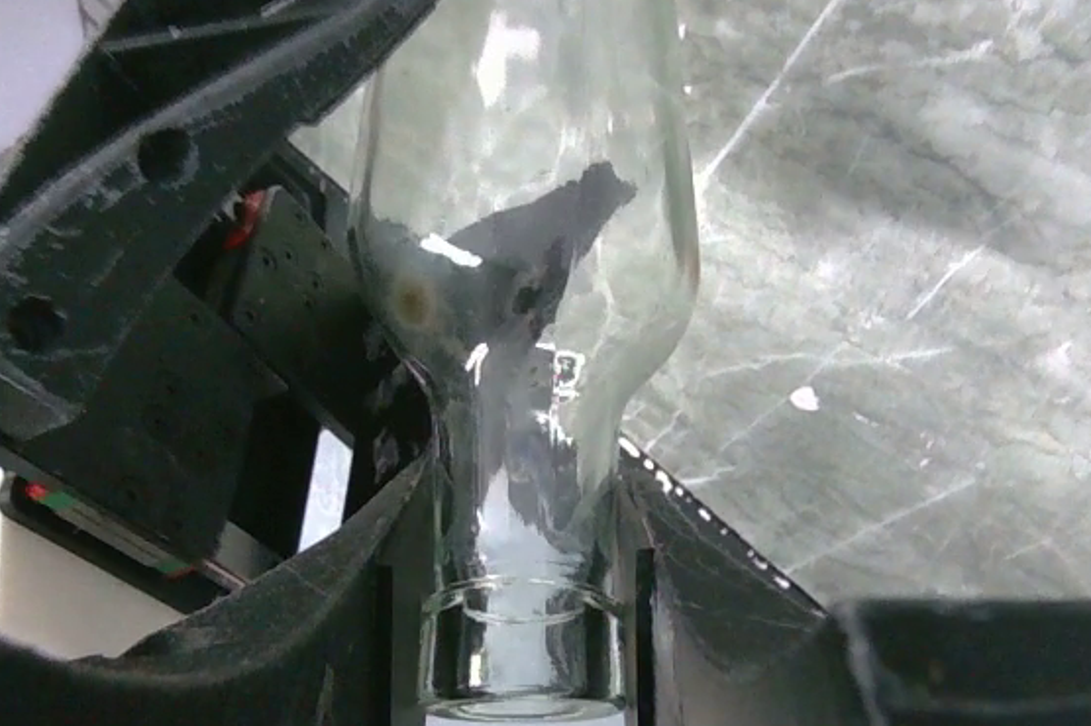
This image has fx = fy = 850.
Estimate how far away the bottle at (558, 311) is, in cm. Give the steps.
Physical span: about 4.8 cm
Opposite edges: (388, 328), (693, 299)
Span in the image = sqrt((693 - 388)^2 + (328 - 299)^2) = 306 px
Distance from the camera = focal length * physical span / span in the image = 850 * 4.8 / 306 = 13.3 cm
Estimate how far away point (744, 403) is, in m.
0.304
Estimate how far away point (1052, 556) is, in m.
0.237
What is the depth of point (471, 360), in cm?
12.7
